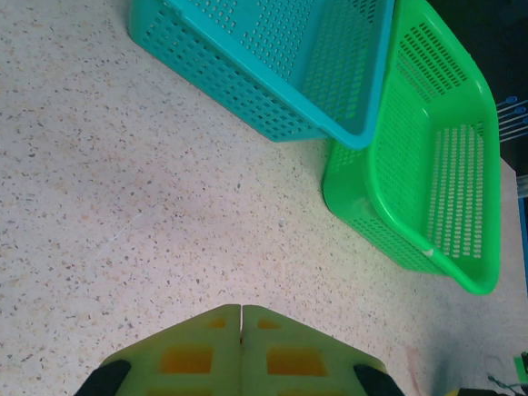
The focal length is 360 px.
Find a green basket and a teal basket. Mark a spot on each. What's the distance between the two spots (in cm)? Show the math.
Green basket: pixel (420, 192), depth ~ 54.8 cm
Teal basket: pixel (286, 49), depth ~ 45.2 cm
Offset in the image plane ~ 28.7 cm
Depth offset = 54.8 - 45.2 = 9.6 cm
Total distance = sqrt(offset in the image plane**2 + depth offset**2) = sqrt(28.7**2 + 9.6**2) = 30.3 cm
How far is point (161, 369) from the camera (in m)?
0.066
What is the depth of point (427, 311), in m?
0.501
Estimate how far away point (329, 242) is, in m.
0.418
